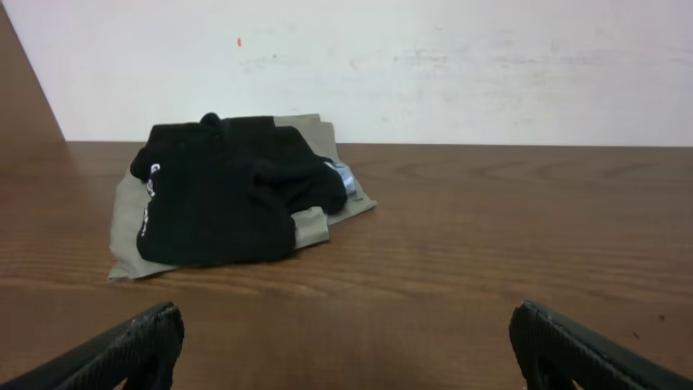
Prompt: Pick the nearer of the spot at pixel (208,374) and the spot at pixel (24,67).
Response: The spot at pixel (208,374).

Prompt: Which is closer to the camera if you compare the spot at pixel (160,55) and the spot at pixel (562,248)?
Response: The spot at pixel (562,248).

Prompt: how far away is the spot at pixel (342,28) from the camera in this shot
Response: 20.5 inches.

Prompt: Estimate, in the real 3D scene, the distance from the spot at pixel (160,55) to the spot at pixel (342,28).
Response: 11.5 inches.

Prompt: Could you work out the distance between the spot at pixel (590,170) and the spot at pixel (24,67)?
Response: 34.8 inches.

